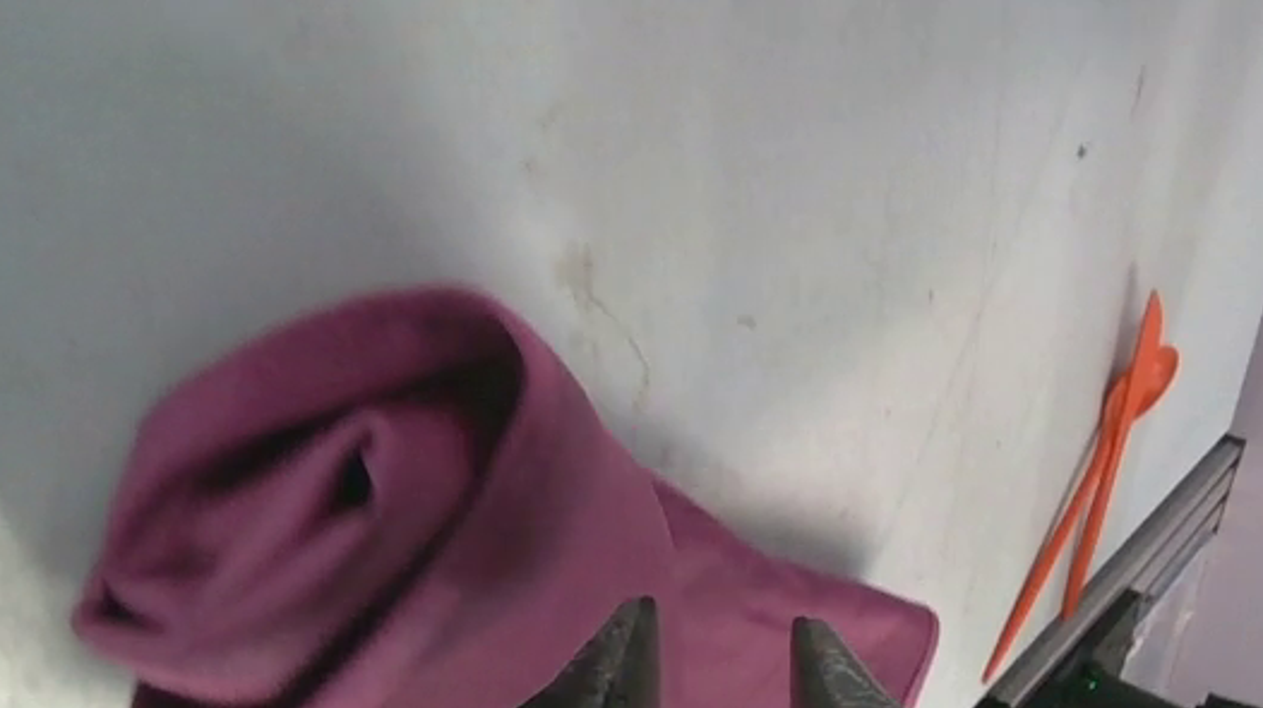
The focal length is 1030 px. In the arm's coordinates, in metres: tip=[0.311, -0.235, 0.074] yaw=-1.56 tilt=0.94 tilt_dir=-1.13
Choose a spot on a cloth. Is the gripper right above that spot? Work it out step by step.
Cloth: at (392, 524)
Where the gripper would land: (538, 543)
Offset right in the picture ≈ -0.022 m
Offset up in the picture ≈ 0.011 m
Picture right, in the arm's axes = (cos(yaw), sin(yaw)) = (cos(-1.56), sin(-1.56)) = (0.011, -1.000)
Picture up, in the arm's axes = (-sin(yaw), cos(yaw)) = (1.000, 0.011)
Move = offset right * picture right + offset up * picture up = -0.022 * (0.011, -1.000) + 0.011 * (1.000, 0.011) = (0.011, 0.022) m
Goal = tip + move = (0.311, -0.235) + (0.011, 0.022) = (0.322, -0.213) m
Distance to move = sqrt(0.011^2 + 0.022^2) = 0.025 m
Lined up (within 0.02 m)? 0.025 >= 0.02, so no
